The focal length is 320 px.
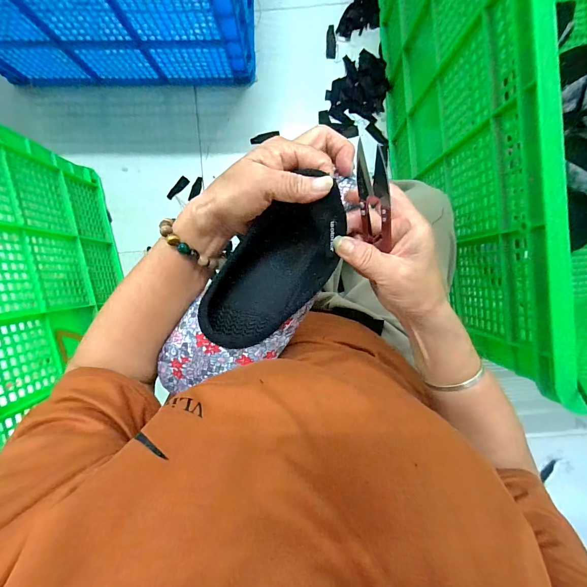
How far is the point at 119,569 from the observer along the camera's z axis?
0.459 feet

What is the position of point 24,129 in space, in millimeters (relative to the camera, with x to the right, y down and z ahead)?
(-727, -442, 872)

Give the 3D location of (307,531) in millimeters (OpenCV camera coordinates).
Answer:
(7, 123, 167)

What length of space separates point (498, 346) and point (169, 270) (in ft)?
1.595

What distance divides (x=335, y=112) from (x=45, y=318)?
0.849m

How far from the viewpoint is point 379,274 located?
0.796 ft

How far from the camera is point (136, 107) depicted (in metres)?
0.900

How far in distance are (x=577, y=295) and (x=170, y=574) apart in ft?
4.241

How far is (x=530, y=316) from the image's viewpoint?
41.7 centimetres

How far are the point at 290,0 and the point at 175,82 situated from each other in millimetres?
386

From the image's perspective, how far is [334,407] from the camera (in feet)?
0.771

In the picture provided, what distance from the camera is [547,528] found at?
0.783 ft

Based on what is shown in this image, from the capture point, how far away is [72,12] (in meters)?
0.656

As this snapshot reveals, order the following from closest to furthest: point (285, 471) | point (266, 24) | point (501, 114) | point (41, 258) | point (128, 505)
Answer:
point (128, 505)
point (285, 471)
point (501, 114)
point (41, 258)
point (266, 24)

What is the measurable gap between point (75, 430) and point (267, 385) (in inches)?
5.05

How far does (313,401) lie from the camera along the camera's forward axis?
0.234 m

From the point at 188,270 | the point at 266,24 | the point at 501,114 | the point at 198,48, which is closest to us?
the point at 188,270

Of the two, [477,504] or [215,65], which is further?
[215,65]

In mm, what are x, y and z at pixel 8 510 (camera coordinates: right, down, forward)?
(-142, 108, 161)

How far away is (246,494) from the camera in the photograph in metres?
0.179

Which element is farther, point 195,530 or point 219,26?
point 219,26

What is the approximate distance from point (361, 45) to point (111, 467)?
3.561 ft

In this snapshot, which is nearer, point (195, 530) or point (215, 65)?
point (195, 530)
